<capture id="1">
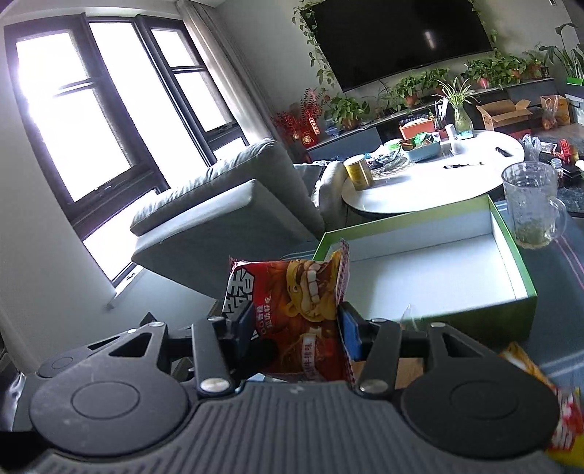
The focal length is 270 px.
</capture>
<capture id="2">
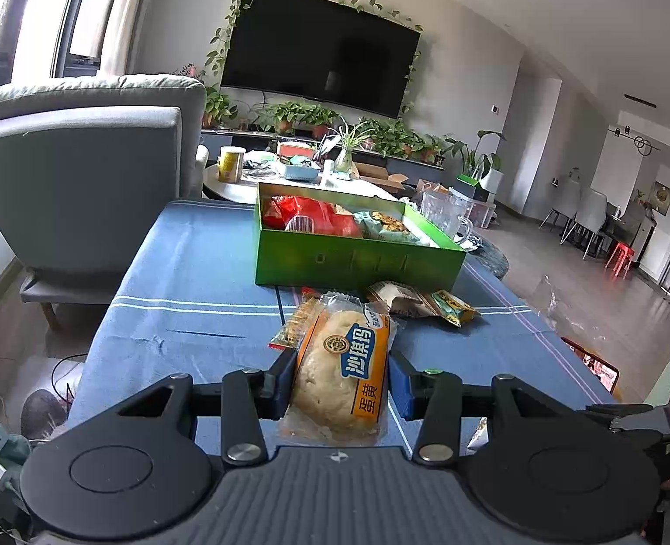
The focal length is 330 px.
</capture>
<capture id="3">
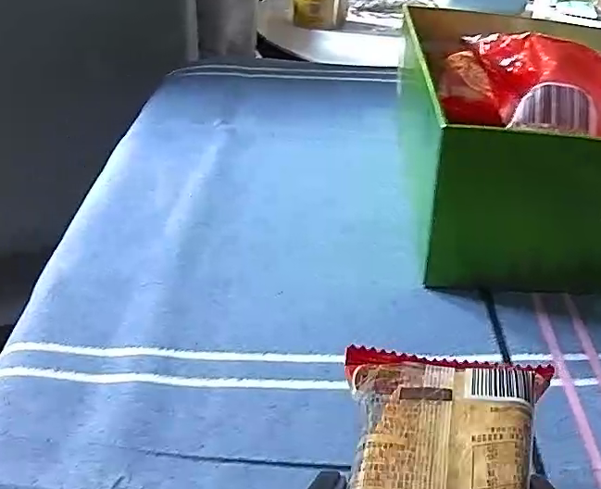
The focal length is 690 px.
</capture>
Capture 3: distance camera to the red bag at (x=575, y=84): 26 centimetres
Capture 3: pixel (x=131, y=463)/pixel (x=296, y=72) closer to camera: pixel (x=131, y=463)
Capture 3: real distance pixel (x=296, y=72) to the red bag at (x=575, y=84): 27 centimetres
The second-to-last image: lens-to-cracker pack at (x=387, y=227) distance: 50 centimetres
